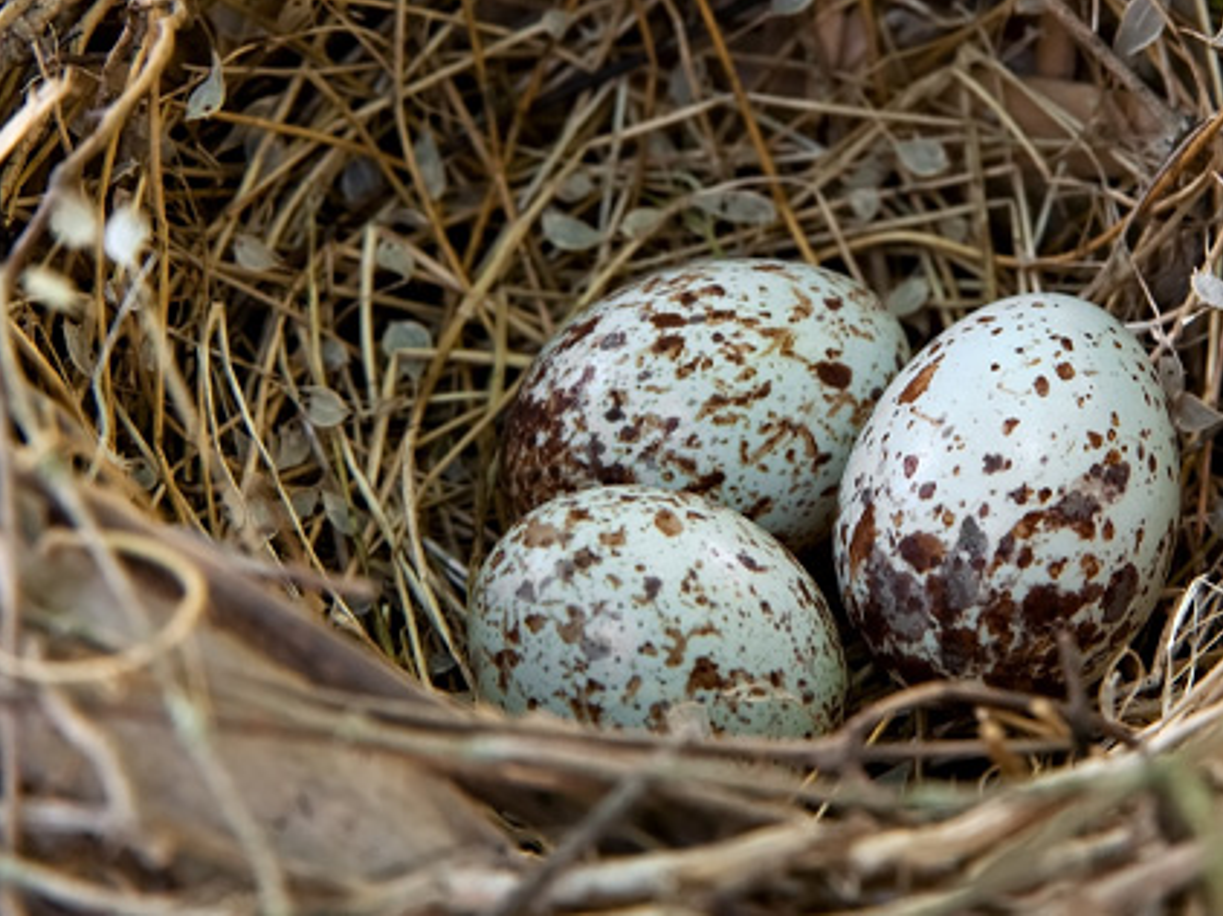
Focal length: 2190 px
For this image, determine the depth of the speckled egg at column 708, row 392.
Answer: The speckled egg at column 708, row 392 sits about 12.7 cm away.
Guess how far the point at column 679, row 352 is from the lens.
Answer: Roughly 12.7 cm.
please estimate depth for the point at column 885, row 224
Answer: 14.3 cm or so.
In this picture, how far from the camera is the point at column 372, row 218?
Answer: The point at column 372, row 218 sits about 13.8 cm away.
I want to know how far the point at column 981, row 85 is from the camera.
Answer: I'd say 14.0 cm.
